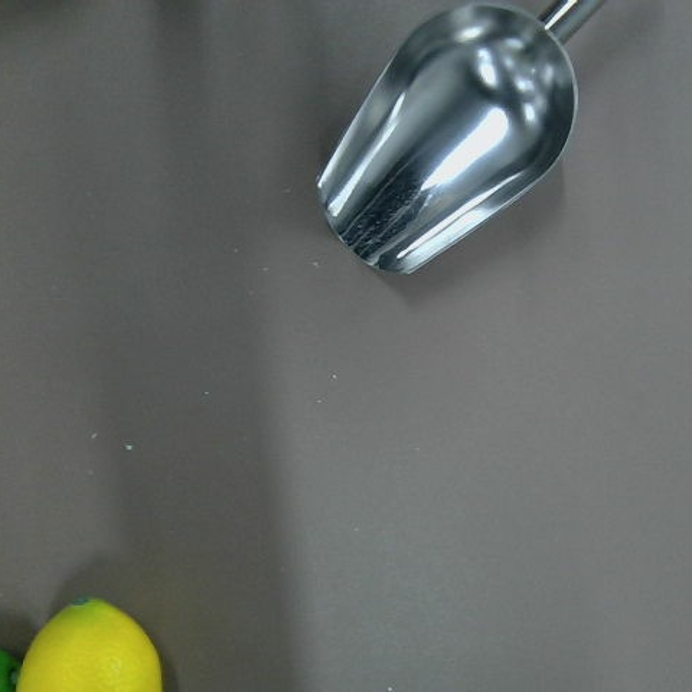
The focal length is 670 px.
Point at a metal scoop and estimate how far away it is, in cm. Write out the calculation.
Location: (466, 118)
Edge pixels: (387, 66), (545, 172)
Size in the image = √((545 − 387)² + (172 − 66)²) = 190 px
True size ≈ 9.6 cm
Distance from the camera = focal length × true size ÷ size in the image = 670 × 9.6 ÷ 190 = 33.9 cm
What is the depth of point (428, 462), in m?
0.38
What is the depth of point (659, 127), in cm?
37.9
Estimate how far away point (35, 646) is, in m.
0.32
